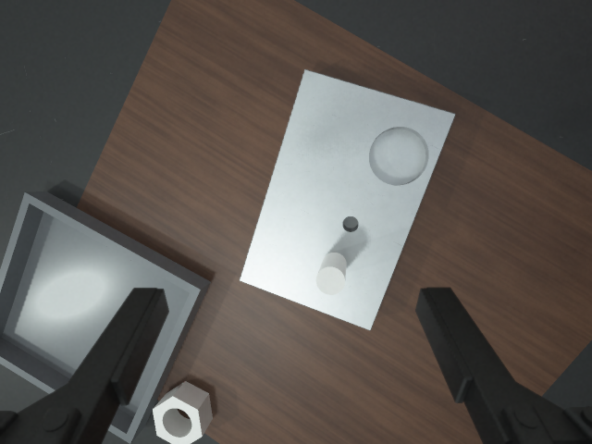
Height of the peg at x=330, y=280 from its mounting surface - 4 cm
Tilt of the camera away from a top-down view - 12 degrees
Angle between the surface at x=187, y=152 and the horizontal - 0 degrees
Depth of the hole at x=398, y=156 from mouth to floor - 1 cm
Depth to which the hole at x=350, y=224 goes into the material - 2 cm
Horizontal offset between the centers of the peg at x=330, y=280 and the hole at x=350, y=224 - 3 cm
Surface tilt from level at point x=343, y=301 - 0 degrees
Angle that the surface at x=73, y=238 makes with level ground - 0 degrees
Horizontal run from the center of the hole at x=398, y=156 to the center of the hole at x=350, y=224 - 5 cm
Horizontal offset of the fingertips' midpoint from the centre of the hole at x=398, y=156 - 7 cm
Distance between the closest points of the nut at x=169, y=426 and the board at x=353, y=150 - 11 cm
